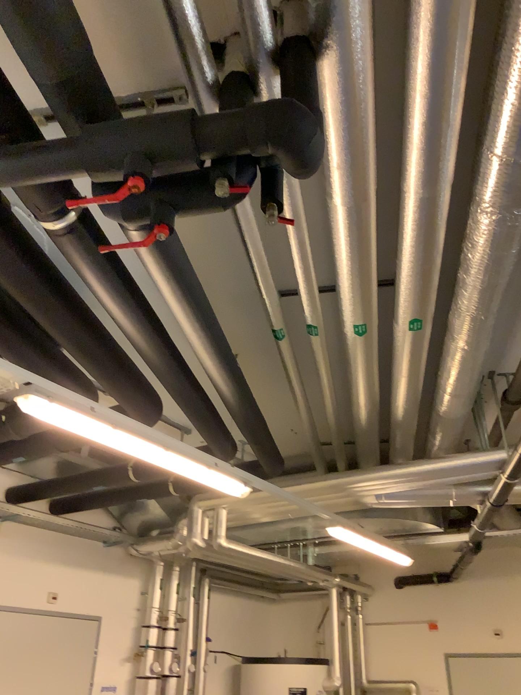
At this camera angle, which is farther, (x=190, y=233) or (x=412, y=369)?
(x=412, y=369)

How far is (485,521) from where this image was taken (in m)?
4.60

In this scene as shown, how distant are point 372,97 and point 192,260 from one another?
1.20 metres

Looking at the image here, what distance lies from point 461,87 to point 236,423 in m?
2.02

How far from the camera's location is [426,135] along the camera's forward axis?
187 cm

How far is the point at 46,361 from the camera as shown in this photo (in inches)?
102

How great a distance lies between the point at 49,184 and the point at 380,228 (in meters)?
1.52

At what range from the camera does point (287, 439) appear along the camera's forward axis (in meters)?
4.30

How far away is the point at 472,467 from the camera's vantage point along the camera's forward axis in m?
3.96

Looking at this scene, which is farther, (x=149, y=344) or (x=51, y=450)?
(x=51, y=450)

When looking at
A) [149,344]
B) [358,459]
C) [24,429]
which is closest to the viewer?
[149,344]

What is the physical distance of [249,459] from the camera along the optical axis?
360 cm

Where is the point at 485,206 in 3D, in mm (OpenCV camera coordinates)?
(828, -490, 2117)

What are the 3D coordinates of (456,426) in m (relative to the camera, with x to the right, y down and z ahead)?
(1.34, 0.58, 3.94)

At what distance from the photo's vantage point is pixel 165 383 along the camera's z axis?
2648mm

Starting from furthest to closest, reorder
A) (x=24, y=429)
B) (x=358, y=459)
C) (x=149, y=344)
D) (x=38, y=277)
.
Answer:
(x=358, y=459) → (x=24, y=429) → (x=149, y=344) → (x=38, y=277)

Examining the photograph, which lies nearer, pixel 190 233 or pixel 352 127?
pixel 352 127

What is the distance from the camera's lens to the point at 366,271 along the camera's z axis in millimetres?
2537

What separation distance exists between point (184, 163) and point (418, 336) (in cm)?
199

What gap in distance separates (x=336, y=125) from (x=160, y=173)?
680 mm

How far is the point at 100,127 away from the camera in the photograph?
56.6 inches

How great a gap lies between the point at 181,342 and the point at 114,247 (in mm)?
627

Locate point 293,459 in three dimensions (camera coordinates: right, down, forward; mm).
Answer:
(251, 883, 4316)
